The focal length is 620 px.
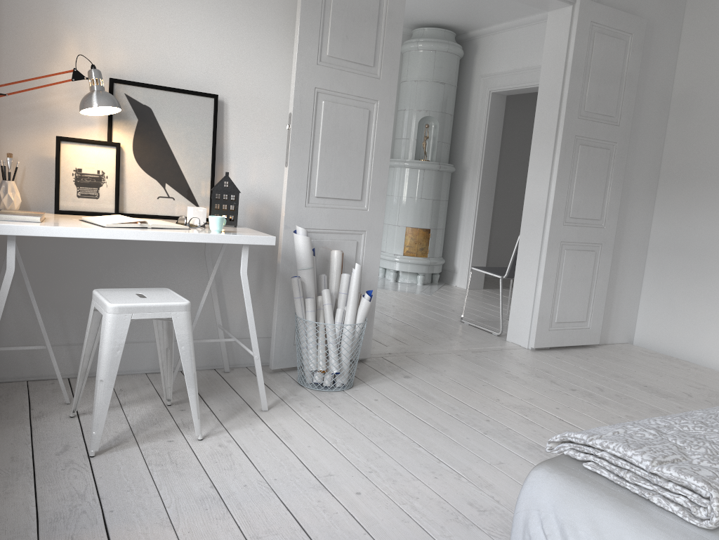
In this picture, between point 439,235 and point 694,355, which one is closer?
point 694,355

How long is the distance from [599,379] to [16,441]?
310cm

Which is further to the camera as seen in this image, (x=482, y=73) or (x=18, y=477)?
(x=482, y=73)

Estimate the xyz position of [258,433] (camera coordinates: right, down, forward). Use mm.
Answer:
(-405, 665, 2505)

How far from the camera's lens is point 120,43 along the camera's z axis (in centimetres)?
282

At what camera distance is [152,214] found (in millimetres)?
2923

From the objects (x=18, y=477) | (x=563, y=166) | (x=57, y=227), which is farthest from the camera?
(x=563, y=166)

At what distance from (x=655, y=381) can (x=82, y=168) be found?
3.43 metres

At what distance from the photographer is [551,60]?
4230mm

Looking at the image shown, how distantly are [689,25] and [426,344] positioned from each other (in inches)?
120

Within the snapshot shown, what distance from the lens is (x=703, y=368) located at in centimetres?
431

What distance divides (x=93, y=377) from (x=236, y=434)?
941 millimetres

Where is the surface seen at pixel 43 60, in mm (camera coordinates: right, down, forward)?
(-1362, -892, 2686)

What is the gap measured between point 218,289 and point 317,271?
52 cm

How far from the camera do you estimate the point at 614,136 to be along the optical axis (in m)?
4.36

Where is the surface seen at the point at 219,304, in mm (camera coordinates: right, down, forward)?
(-728, 188, 3238)

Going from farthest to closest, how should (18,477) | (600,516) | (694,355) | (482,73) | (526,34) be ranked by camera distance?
(482,73), (526,34), (694,355), (18,477), (600,516)

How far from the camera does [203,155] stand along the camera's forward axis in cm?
301

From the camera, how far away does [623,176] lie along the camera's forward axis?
447cm

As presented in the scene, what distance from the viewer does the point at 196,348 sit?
3.22 metres

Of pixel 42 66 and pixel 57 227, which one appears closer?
pixel 57 227

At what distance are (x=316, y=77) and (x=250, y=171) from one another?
583 mm

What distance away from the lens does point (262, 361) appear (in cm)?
341
